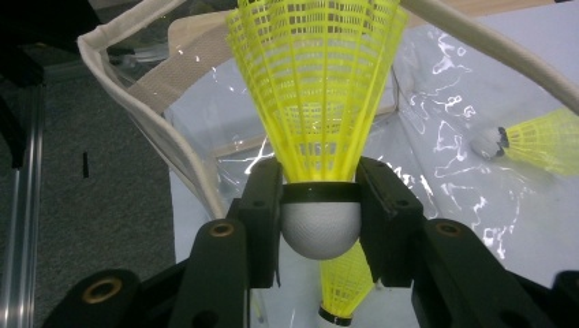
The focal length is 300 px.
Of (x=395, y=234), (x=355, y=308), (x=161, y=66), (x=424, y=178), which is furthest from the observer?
(x=424, y=178)

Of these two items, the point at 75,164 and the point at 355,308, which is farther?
the point at 75,164

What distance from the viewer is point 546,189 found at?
0.932ft

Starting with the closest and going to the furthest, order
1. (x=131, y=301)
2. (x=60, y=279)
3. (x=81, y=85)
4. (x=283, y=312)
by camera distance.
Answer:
(x=131, y=301) → (x=283, y=312) → (x=60, y=279) → (x=81, y=85)

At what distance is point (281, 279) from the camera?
25.3 cm

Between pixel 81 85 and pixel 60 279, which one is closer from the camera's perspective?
pixel 60 279

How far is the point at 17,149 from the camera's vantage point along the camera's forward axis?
108.1 centimetres

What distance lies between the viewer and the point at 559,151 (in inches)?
10.18

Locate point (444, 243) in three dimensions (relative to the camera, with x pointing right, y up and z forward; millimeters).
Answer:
(35, -18, 66)

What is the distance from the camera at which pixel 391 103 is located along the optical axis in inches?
12.32

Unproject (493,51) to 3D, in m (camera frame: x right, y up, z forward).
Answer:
(0.071, 0.039, 0.103)

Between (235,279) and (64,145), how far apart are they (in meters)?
1.33

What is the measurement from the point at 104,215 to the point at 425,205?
41.34 inches

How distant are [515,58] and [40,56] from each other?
5.439 feet

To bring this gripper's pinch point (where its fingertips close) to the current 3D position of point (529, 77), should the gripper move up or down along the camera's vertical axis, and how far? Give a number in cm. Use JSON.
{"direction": "up", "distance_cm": 3.6}

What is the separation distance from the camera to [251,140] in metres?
0.30

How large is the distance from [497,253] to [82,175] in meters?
1.21

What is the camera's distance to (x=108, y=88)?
13.2 centimetres

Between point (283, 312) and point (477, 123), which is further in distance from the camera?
point (477, 123)

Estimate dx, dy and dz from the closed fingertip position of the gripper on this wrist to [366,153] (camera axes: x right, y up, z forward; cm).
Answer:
(6.7, 1.8, 18.4)

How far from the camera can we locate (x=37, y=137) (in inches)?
43.72

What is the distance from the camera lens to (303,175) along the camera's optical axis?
3.69 inches

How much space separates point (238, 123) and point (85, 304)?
26.2 centimetres

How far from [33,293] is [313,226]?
1214 millimetres

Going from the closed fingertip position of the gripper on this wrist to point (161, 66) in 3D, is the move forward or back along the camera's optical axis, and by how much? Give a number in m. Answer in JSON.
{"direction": "forward", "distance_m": 0.080}

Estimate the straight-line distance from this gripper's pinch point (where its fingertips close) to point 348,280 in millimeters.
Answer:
143

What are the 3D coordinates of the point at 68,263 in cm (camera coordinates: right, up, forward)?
(-70.9, -31.7, 94.3)
